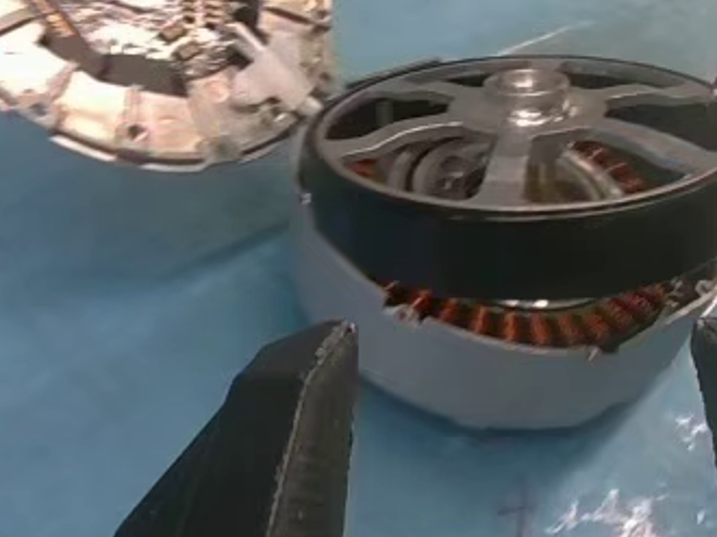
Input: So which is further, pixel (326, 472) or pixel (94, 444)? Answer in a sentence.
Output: When pixel (326, 472) and pixel (94, 444) are compared by camera distance, the farther is pixel (94, 444).
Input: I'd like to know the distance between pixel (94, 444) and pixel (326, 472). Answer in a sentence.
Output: The distance separating pixel (94, 444) and pixel (326, 472) is roughly 0.101 m.
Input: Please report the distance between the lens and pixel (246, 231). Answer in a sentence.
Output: The camera sees pixel (246, 231) at a depth of 0.220 m.
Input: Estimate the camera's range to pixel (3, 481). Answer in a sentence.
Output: Pixel (3, 481) has a depth from the camera of 0.167 m.
